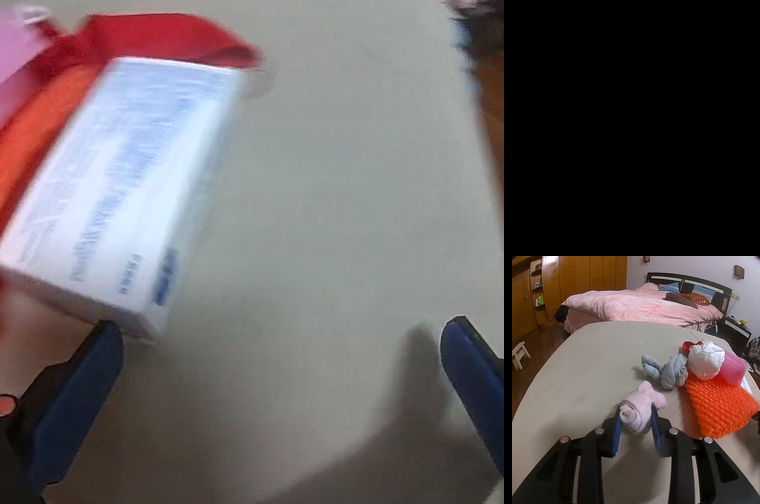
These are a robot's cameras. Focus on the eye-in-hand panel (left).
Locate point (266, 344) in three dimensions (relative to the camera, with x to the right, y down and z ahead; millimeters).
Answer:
(4, 30, 125)

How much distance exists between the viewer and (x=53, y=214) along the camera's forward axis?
0.11 m

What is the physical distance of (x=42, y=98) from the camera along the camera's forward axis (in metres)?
0.13

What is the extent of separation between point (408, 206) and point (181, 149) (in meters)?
0.09

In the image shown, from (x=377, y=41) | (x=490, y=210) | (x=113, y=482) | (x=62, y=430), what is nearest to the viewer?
(x=62, y=430)

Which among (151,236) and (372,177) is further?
(372,177)

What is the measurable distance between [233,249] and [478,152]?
135mm

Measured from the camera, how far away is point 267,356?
0.403ft

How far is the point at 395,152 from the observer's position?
0.17 m

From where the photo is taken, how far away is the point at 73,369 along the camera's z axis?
0.09m

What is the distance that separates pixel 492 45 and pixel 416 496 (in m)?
1.50

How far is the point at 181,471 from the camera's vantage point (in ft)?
0.34

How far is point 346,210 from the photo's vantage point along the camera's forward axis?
152 millimetres

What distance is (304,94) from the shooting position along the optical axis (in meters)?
0.19

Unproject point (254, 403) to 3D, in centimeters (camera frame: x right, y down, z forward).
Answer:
(0.0, 4.6, 11.5)

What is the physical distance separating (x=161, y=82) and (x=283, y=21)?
0.471 feet

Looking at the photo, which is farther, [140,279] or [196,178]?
[196,178]

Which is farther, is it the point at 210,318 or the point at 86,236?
the point at 210,318

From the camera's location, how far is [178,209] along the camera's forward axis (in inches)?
4.52

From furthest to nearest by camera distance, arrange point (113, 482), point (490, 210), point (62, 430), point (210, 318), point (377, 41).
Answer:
point (377, 41) → point (490, 210) → point (210, 318) → point (113, 482) → point (62, 430)

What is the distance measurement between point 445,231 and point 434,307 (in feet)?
0.12

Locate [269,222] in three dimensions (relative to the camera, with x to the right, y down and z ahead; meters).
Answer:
(0.007, -0.011, 0.150)

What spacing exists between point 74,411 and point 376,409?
3.38 inches
